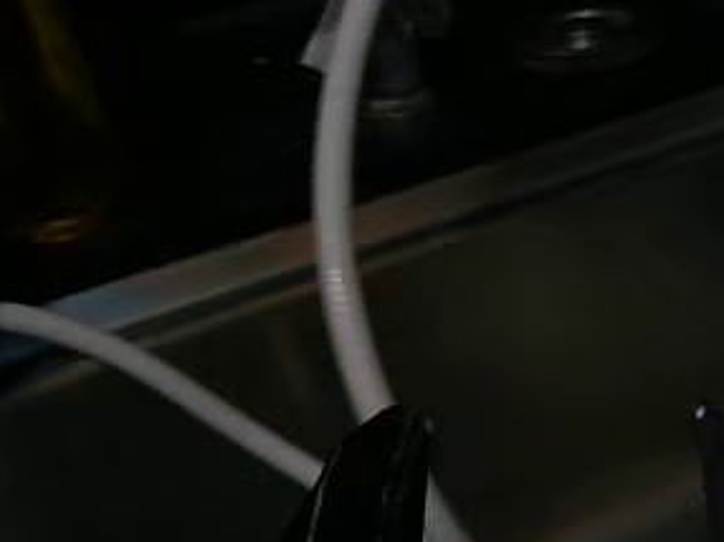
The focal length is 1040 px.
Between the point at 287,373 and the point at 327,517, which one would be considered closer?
the point at 327,517

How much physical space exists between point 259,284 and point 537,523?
0.176 metres

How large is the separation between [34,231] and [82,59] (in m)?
0.065

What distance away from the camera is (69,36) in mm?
379

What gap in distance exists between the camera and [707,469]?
0.101 metres

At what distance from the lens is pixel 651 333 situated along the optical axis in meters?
0.454

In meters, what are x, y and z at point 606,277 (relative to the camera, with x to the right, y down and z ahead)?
(0.105, 0.003, 0.439)

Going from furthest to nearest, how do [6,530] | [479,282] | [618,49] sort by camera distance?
[618,49]
[479,282]
[6,530]

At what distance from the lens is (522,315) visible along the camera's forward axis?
0.431m

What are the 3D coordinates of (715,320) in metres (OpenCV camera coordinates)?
(0.163, 0.023, 0.462)

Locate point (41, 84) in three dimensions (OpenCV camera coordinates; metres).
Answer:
(-0.109, -0.064, 0.376)

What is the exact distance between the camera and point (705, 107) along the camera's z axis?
1.482ft

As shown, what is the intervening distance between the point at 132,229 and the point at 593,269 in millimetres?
188

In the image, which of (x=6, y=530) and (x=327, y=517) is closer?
(x=327, y=517)

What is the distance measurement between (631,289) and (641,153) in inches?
2.34

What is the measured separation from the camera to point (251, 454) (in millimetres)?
400

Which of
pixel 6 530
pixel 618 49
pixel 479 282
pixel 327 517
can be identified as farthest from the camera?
pixel 618 49

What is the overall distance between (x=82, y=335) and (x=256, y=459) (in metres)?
0.082

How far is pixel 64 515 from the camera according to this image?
375mm

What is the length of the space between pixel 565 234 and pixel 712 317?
91 millimetres

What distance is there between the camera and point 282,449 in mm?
389

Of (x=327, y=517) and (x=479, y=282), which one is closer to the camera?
(x=327, y=517)

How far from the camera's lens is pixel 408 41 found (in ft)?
1.440
